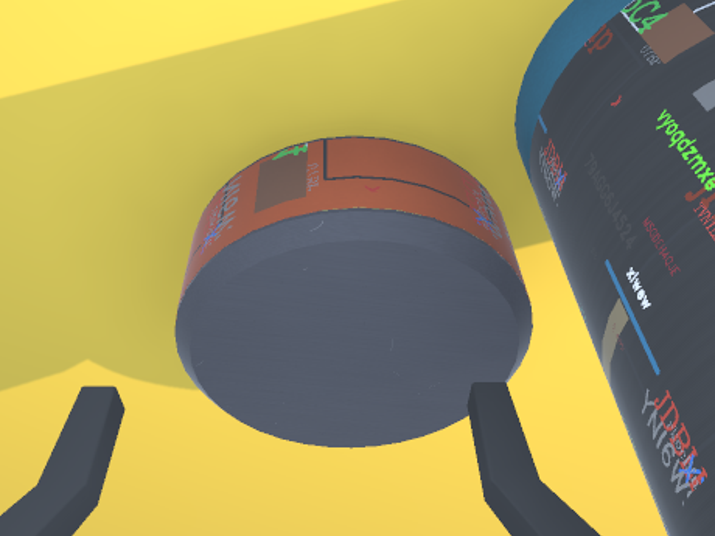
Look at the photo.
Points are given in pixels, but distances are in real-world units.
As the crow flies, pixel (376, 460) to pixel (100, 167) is 15.7 centimetres.
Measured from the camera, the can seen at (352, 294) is 13.4 centimetres away.
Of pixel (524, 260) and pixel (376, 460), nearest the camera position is pixel (524, 260).
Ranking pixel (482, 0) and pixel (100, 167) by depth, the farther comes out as pixel (100, 167).
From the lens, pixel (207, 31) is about 13.0 centimetres away.
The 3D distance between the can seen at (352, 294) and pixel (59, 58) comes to 7.8 centimetres.
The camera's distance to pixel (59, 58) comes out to 13.2 centimetres.
